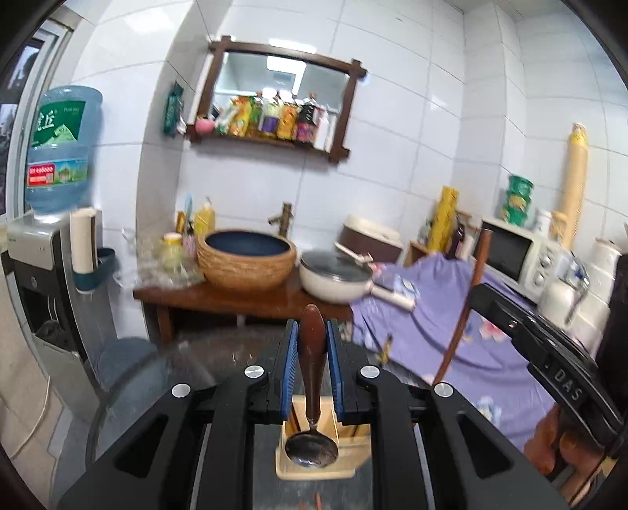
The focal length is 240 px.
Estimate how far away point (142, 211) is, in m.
0.673
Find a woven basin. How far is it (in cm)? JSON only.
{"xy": [234, 259], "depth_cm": 72.6}
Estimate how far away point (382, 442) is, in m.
0.048
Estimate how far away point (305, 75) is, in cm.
90.2
